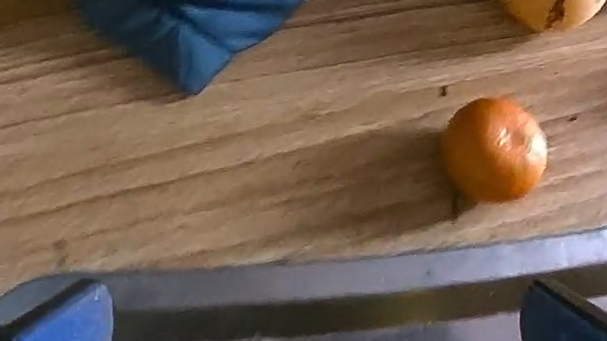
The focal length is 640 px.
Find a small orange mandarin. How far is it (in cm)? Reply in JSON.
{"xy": [494, 141], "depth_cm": 18.3}
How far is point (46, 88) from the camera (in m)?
0.204
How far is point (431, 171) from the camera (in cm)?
20.4
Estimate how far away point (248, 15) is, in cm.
20.8
